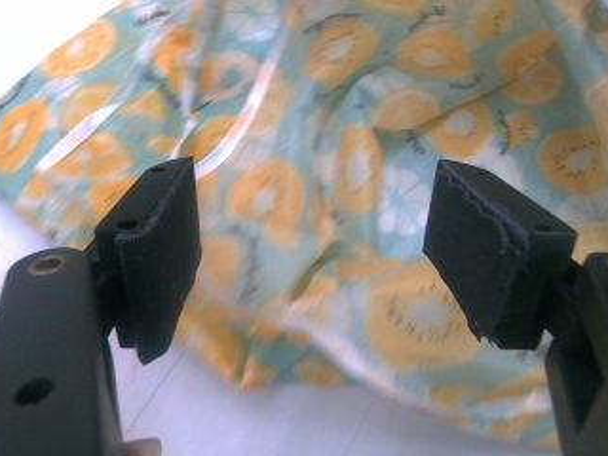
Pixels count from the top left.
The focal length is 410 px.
The image puts pixel (90, 306) at a depth of 65 mm.
From the camera's viewpoint, the farther of pixel (196, 99) and pixel (367, 316) is pixel (196, 99).
The range from the camera to pixel (225, 411) is 197 mm.
Seen from the camera, pixel (38, 185) lies at a depth of 221 mm.
The distance from the camera to pixel (261, 175) is 219 mm.
Seen from the camera, pixel (187, 437) lies at a depth of 192 mm.
